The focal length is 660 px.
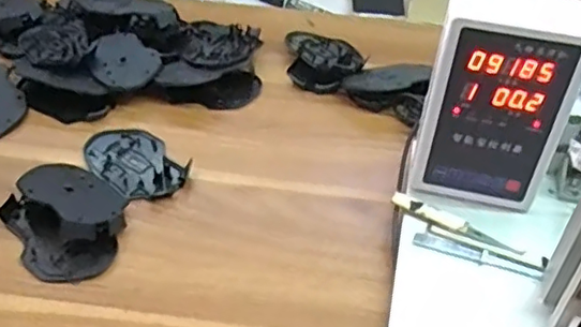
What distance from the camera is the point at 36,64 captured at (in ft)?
2.343

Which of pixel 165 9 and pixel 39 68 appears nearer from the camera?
pixel 39 68

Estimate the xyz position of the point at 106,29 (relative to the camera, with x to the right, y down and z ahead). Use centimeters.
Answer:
(-21.8, -15.9, 77.6)

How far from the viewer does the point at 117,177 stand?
0.622 metres

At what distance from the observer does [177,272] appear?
1.808 ft

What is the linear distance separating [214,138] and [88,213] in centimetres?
17.1

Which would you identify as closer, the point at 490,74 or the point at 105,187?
the point at 490,74

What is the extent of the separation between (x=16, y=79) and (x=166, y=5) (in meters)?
0.218

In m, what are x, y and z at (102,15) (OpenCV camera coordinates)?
(-0.232, -0.182, 0.805)

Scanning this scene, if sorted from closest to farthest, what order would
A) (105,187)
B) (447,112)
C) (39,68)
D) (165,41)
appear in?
(447,112), (105,187), (39,68), (165,41)

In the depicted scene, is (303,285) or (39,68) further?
(39,68)

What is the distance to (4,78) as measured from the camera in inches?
27.73

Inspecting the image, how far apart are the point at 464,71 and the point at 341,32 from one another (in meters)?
0.345

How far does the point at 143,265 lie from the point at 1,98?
269 millimetres

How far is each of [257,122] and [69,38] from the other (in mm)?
248

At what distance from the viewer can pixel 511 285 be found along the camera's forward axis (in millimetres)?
521

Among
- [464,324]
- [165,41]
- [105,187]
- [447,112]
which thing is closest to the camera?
[464,324]

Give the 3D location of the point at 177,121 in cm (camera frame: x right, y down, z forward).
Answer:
(-12.0, -4.4, 69.3)

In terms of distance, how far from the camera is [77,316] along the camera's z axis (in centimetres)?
51.2

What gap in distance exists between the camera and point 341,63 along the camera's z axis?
752mm

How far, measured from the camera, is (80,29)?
775 millimetres

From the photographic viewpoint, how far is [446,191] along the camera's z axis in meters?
0.601

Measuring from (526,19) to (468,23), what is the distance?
4.3 centimetres
